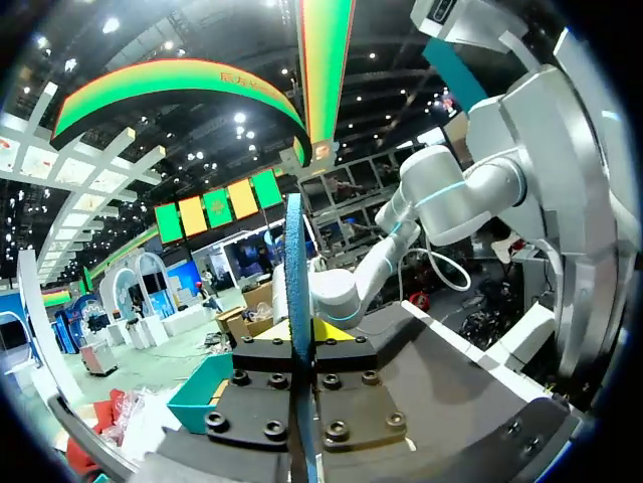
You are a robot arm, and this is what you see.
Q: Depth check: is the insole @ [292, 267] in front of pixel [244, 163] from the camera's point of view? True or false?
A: true
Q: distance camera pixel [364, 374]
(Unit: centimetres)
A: 7.4 centimetres
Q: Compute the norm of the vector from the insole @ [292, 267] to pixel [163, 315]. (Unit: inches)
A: 258.9 inches
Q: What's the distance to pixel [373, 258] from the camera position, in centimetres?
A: 53.0 centimetres
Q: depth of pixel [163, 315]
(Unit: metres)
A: 4.669 metres
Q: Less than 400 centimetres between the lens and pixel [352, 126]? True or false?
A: false
